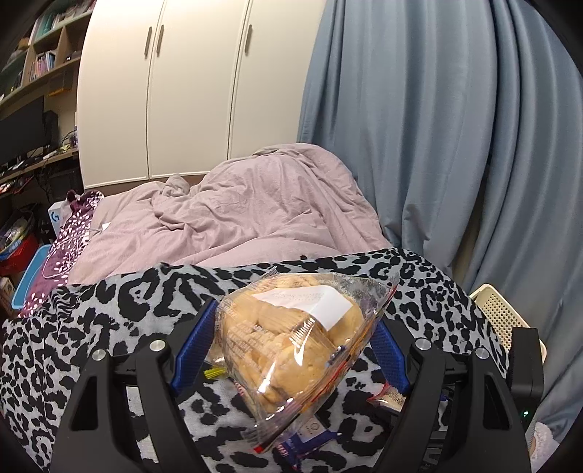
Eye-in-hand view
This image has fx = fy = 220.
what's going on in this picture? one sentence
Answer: a gripper is holding a clear plastic package of brownish food over a bed with a spotted black and white cover, with cupboards and a long curtain behind it.
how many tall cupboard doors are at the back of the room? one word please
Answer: three
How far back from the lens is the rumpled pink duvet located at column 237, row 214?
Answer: The distance from the camera to the rumpled pink duvet located at column 237, row 214 is 75.2 cm.
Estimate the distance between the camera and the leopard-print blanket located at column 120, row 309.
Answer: The range from the camera to the leopard-print blanket located at column 120, row 309 is 21.4 cm.
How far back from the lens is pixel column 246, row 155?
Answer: The camera sees pixel column 246, row 155 at a depth of 115.4 cm.
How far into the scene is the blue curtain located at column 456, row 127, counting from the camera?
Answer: The estimated depth of the blue curtain located at column 456, row 127 from the camera is 43.4 cm.
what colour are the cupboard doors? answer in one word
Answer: cream
